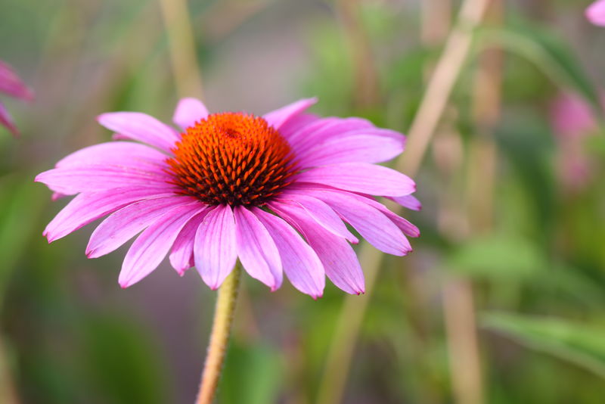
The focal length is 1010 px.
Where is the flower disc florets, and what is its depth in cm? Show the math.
Position in the image: (232, 160)
Opposite edges: (167, 160), (294, 165)
Size in the image = √((294 − 167)² + (165 − 160)²) = 127 px
True size ≈ 3.3 cm
Depth = focal length × true size / size in the image = 1010 × 3.3 / 127 = 26.2 cm
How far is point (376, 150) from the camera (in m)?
0.259
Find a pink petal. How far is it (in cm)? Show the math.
Position in the image: (102, 178)
Opposite edges: (35, 180), (170, 177)
Size in the image = √((170 − 35)² + (180 − 177)²) = 135 px
True size ≈ 3.3 cm
Depth = focal length × true size / size in the image = 1010 × 3.3 / 135 = 24.7 cm
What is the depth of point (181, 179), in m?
0.265
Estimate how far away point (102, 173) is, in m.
0.248
